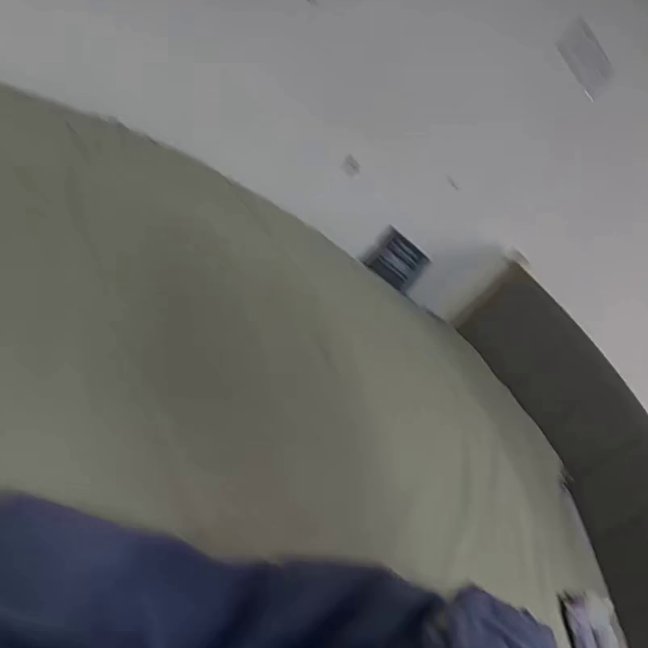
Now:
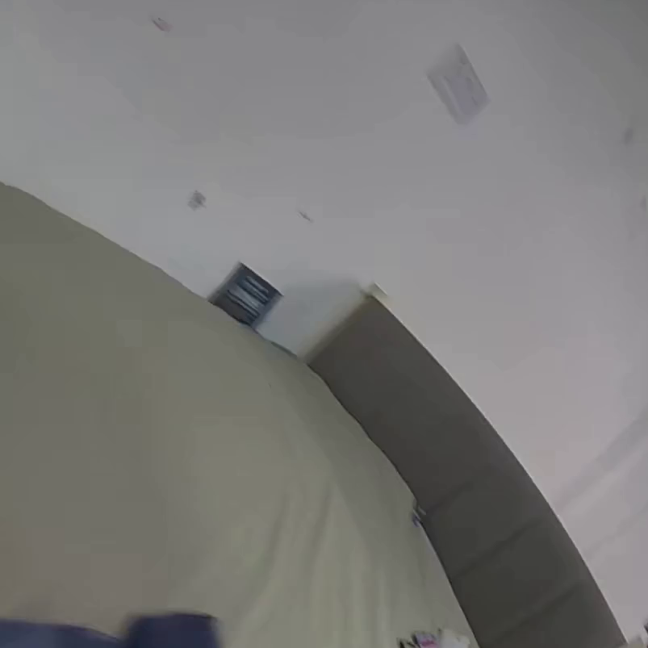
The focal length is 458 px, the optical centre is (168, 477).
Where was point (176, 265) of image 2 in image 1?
[332, 228]
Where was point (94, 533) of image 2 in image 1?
[353, 458]
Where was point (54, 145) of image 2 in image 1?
[209, 107]
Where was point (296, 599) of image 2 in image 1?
[492, 542]
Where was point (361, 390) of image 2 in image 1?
[509, 357]
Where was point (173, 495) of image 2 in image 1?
[396, 434]
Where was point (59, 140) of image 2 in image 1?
[213, 101]
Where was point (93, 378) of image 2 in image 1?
[310, 321]
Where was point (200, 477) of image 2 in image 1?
[409, 421]
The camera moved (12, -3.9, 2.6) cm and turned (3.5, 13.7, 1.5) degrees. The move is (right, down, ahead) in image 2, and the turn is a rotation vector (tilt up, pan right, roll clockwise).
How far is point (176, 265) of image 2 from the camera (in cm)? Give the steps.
Same point in image 1: (332, 228)
Lens distortion: too large to triangulate
Depth ≈ 111.0 cm
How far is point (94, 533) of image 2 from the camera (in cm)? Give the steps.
Same point in image 1: (353, 458)
Lens distortion: too large to triangulate
Depth ≈ 35.5 cm
